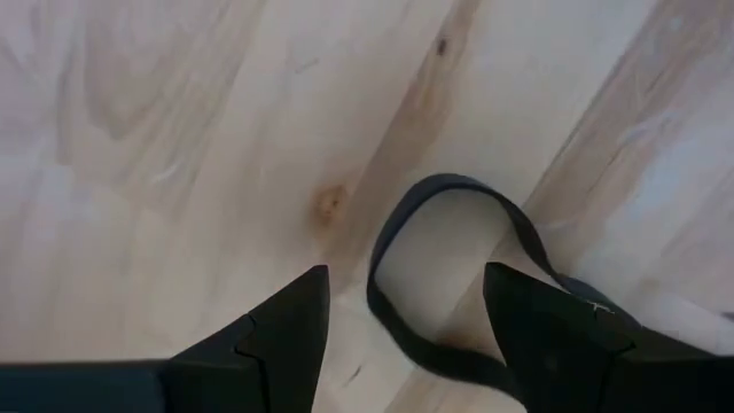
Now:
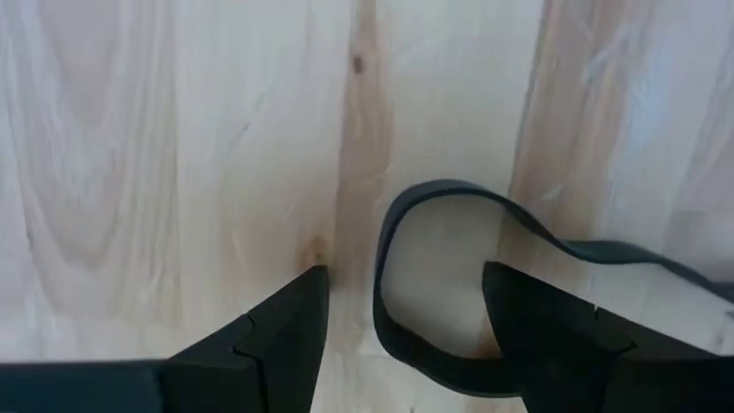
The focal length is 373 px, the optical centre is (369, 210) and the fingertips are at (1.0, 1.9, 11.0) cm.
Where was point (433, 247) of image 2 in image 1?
[437, 233]
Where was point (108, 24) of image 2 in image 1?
out of view
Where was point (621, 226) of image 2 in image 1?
[597, 272]
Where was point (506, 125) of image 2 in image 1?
[542, 153]
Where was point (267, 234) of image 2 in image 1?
[295, 168]
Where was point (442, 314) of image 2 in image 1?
[418, 294]
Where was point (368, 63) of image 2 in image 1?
[451, 49]
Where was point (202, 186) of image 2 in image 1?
[252, 102]
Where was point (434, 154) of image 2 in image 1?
[473, 152]
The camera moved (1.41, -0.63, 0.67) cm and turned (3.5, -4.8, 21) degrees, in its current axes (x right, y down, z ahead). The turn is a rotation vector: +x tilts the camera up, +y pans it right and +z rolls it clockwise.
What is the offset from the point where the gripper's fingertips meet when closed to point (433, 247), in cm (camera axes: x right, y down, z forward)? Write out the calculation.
In image 1: (437, 233)
Lens distortion: small
Without the rotation = (437, 233) rotated by (-3.5, 4.8, -21) degrees = (478, 224)
Shift in x = 478 - 433 = 45 px
Pixels from centre = 478 - 369 = 109 px
Depth = (focal length × move right - pixels from centre × move ahead) / shift = (373 × 1.41 - 109 × 0.67) / 45 = (525.93 - 73.03) / 45 = 452.9 / 45 = 10.1 cm
Right of the camera = (x - centre x) × depth / focal length = (433 - 369) × 10.1 / 373 = 1.7 cm
Down from the camera = (y - centre y) × depth / focal length = (247 - 210) × 10.1 / 373 = 1.0 cm
From the fingertips = (right, down, depth) - fingertips = (1.7, 1.0, 10.1) - (1.0, 1.9, 11.0) = (0.7, -0.9, -0.9) cm
If I closed now, would that point be between the fingertips? maybe
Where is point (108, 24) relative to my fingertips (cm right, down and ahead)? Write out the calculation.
In image 1: out of view, so can't triangulate
Depth by eye ≈ 9.0 cm
Right of the camera = (x - centre x) × depth / focal length = (108 - 369) × 9.0 / 373 = -6.3 cm
Down from the camera = (y - centre y) × depth / focal length = (24 - 210) × 9.0 / 373 = -4.5 cm
From the fingertips = (right, down, depth) - fingertips = (-6.3, -4.5, 9.0) - (1.0, 1.9, 11.0) = (-7.3, -6.4, -2.0) cm
If I closed now, would that point be between the fingertips? no
